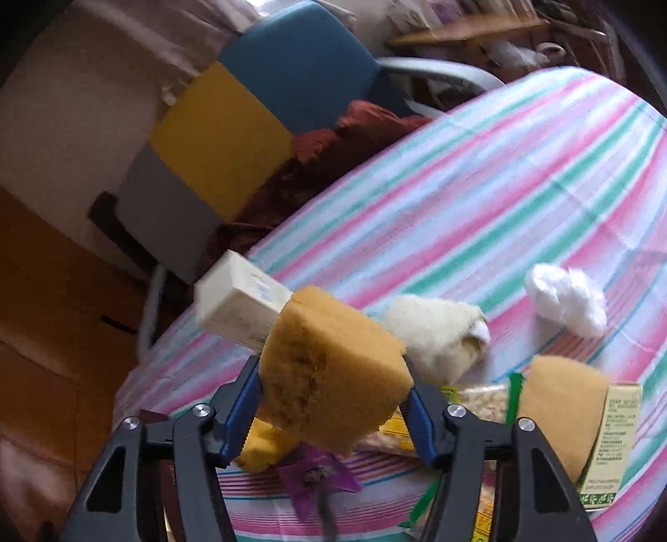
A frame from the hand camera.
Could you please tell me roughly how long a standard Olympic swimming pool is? 50 metres
How far into the scene is the tan sponge block at x=334, y=371, counting from the camera in mm? about 94 millimeters
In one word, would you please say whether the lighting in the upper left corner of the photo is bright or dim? Dim
Which object, point x=166, y=172 or point x=381, y=441, has more distance to the camera? point x=166, y=172
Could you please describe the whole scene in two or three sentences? A black gripper with blue pads holds a tan, sponge-like block above a surface covered with a striped pink, green and white cloth. Small boxes, food packets, a white crumpled item and other soft objects lie on the cloth. Behind it are a chair with blue, yellow and grey sections and a cluttered wooden table.
camera to point x=467, y=117 distance pls
Report lengths in mm. about 247 millimeters
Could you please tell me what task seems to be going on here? Picking up or moving a sponge-like block
